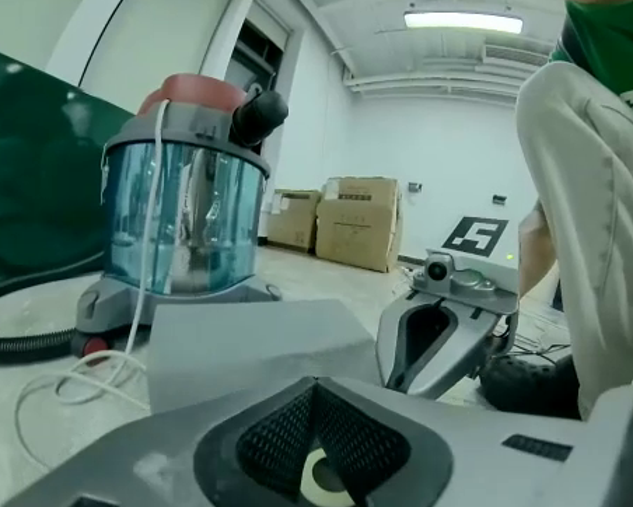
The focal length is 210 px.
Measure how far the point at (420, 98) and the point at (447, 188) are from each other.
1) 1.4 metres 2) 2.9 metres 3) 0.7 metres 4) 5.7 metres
1
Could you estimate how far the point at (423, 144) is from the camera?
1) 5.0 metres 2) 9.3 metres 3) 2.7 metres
3
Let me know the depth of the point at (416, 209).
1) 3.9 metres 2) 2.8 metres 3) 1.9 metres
2
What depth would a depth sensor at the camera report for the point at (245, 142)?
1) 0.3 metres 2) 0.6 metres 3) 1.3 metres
1
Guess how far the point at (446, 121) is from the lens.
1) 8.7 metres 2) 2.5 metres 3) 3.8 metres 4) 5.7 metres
2
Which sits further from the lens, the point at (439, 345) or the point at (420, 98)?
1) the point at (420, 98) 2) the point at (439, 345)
1
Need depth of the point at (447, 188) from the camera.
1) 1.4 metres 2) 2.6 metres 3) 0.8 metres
2
